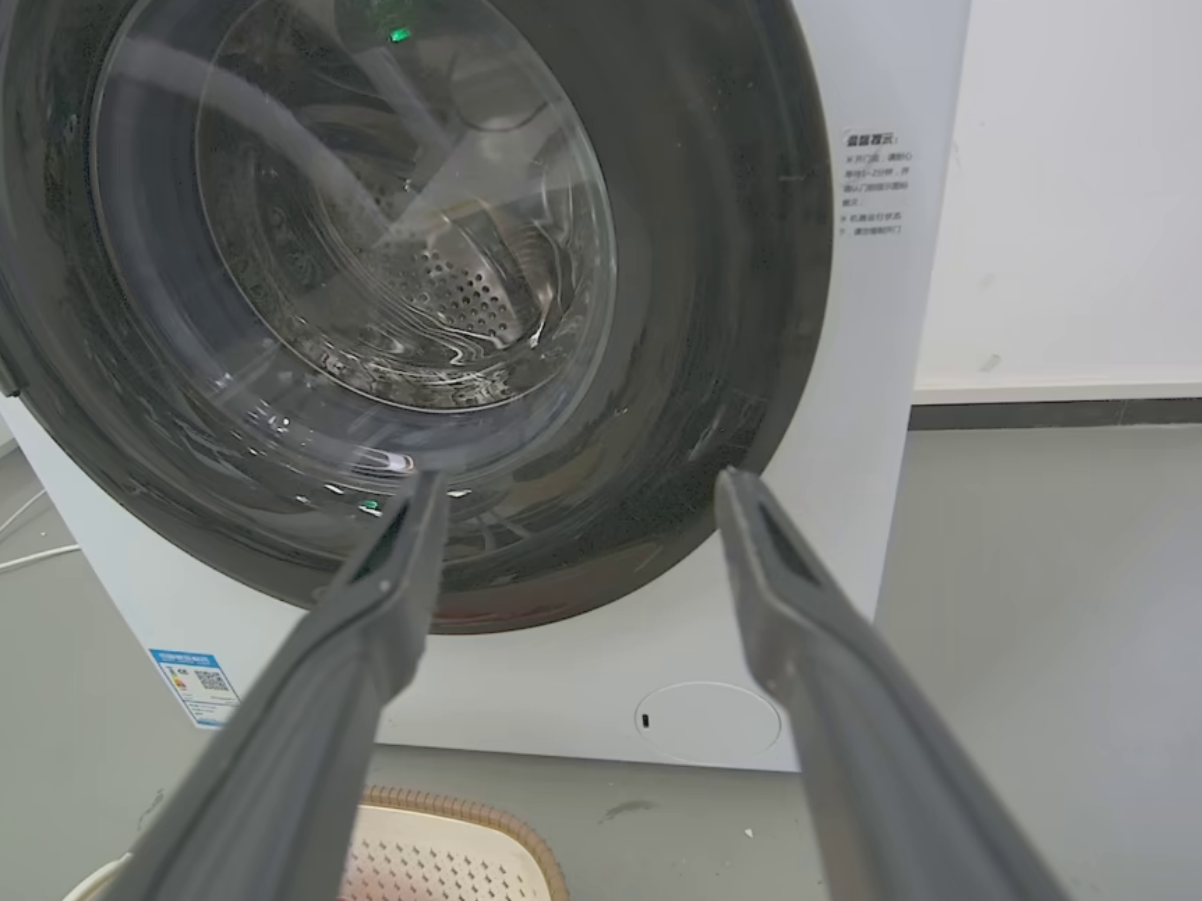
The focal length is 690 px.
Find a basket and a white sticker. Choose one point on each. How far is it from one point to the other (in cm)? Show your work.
Basket: pixel (446, 859), depth ~ 46.0 cm
White sticker: pixel (875, 158), depth ~ 28.4 cm
Difference across the image ~ 44.9 cm
Depth difference = 46.0 - 28.4 = 17.6 cm
Straight-line distance = sqrt(difference across the image**2 + depth difference**2) = sqrt(44.9**2 + 17.6**2) = 48.2 cm
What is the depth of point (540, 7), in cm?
27.4
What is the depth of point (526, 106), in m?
0.347
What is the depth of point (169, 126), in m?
0.369
